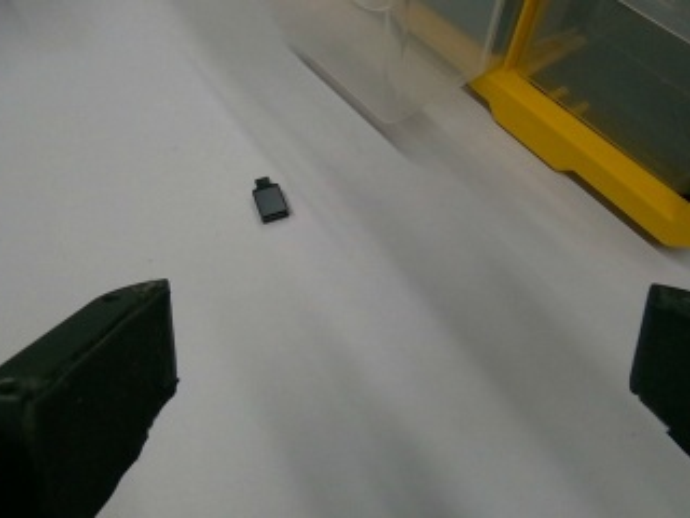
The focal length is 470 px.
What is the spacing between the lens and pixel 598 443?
182 mm

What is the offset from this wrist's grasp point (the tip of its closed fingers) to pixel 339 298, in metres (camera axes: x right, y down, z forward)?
(-0.014, 0.012, 0.105)

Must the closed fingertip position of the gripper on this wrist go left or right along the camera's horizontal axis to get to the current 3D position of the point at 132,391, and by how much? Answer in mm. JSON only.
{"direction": "left", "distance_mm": 45}

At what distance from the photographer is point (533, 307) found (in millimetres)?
213

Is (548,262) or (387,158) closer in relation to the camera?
(548,262)

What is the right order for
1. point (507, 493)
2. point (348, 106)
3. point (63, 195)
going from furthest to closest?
1. point (348, 106)
2. point (63, 195)
3. point (507, 493)

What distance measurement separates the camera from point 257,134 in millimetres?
272

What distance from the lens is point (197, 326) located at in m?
0.210

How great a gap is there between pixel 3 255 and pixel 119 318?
0.672ft

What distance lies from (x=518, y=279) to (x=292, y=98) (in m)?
0.172

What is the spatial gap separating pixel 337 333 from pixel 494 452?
80mm

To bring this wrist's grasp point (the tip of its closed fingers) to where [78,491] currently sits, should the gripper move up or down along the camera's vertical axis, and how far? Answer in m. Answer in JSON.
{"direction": "down", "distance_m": 0.025}

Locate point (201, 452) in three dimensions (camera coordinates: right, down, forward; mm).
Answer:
(-56, 75, 183)

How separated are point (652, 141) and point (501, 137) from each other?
78mm

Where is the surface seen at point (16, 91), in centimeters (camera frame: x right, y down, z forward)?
(-20.4, -10.4, 29.3)

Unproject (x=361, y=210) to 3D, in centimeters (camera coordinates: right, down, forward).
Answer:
(0.9, -2.5, 24.3)

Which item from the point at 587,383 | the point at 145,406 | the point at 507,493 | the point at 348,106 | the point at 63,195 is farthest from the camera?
the point at 348,106

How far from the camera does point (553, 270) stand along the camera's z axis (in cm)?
22.3

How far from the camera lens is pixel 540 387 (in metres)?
0.194

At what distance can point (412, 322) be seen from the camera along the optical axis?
210 millimetres

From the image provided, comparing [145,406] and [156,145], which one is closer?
[145,406]

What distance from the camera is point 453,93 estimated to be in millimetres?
291

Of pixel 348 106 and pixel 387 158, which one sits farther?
pixel 348 106

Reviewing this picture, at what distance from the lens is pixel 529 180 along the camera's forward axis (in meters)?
0.254

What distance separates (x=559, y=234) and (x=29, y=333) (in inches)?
10.01

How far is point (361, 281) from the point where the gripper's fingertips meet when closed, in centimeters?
11.0

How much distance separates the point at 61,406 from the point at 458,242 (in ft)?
0.648
